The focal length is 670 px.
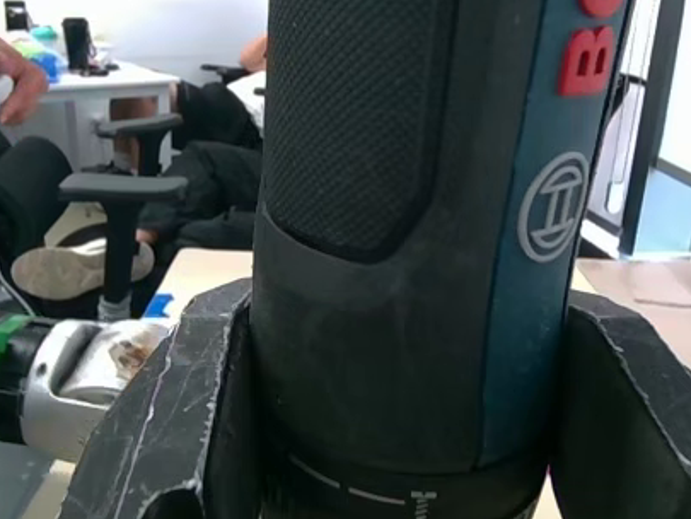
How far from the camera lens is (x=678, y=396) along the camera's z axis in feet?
0.215

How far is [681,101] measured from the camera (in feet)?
4.313

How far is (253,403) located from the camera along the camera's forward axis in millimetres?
80

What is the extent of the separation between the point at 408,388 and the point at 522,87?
0.031 metres

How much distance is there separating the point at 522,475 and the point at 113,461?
0.148 feet

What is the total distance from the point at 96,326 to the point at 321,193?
289mm

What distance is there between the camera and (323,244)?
0.066 m

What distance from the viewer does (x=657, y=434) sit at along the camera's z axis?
62 millimetres

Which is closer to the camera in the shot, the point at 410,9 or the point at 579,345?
the point at 410,9

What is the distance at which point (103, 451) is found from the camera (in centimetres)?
6.3

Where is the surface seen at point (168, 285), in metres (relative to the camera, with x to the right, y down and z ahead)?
(-0.155, 0.023, 0.590)

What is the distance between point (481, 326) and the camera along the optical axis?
0.214ft

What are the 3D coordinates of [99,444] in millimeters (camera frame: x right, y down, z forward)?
(-23, 17, 63)

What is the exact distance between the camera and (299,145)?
2.55 inches

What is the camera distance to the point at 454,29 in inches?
2.18

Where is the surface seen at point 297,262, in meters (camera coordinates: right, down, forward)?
(-0.005, 0.000, 0.069)

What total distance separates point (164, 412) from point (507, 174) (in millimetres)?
39

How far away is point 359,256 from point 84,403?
0.265m

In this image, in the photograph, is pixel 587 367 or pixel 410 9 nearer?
pixel 410 9

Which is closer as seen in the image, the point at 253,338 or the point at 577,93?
the point at 577,93

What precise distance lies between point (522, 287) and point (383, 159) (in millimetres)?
19
